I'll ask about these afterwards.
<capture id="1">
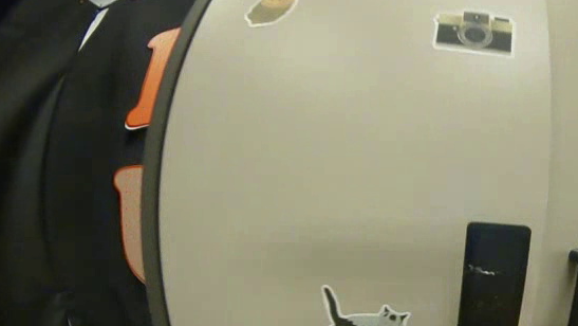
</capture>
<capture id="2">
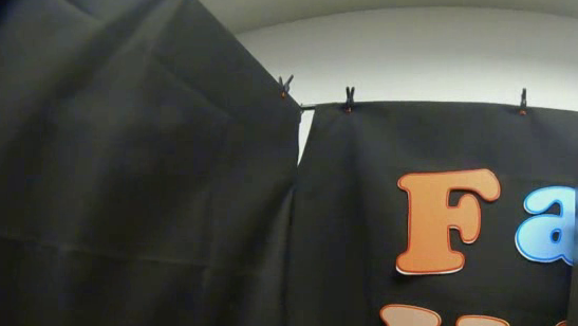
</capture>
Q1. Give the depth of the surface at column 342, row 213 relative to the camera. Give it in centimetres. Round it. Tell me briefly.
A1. Around 96 centimetres.

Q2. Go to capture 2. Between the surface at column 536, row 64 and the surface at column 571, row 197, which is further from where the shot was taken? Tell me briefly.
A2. The surface at column 536, row 64.

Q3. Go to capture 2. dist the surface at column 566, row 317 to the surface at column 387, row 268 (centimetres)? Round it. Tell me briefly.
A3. My estimate is 49 centimetres.

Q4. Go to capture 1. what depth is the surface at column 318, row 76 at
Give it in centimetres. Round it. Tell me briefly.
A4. Estimated at 22 centimetres.

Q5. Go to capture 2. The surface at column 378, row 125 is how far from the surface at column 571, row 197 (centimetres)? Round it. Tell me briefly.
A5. About 63 centimetres.

